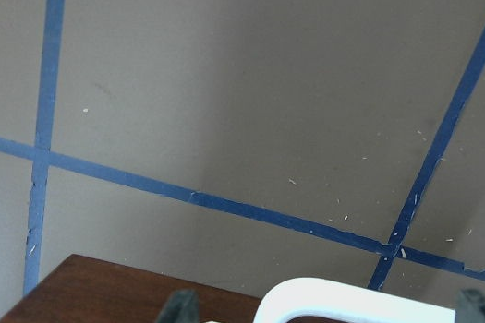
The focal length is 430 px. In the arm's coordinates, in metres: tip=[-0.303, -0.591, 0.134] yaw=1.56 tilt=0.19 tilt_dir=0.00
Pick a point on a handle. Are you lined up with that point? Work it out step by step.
Handle: pixel (304, 296)
Where the gripper would land: (325, 294)
Offset right in the image ≈ -0.008 m
Offset up in the image ≈ 0.004 m
Image right, in the arm's axes = (cos(yaw), sin(yaw)) = (cos(1.56), sin(1.56)) = (0.011, 1.000)
Image up, in the arm's axes = (-sin(yaw), cos(yaw)) = (-1.000, 0.011)
Move = offset right × image right + offset up × image up = -0.008 × (0.011, 1.000) + 0.004 × (-1.000, 0.011) = (-0.004, -0.008) m
Target = tip + move = (-0.303, -0.591) + (-0.004, -0.008) = (-0.307, -0.599) m
Distance to move = √((-0.004)² + (-0.008)²) = 0.009 m
Lined up (within 0.02 m)? 0.009 < 0.02, so yes
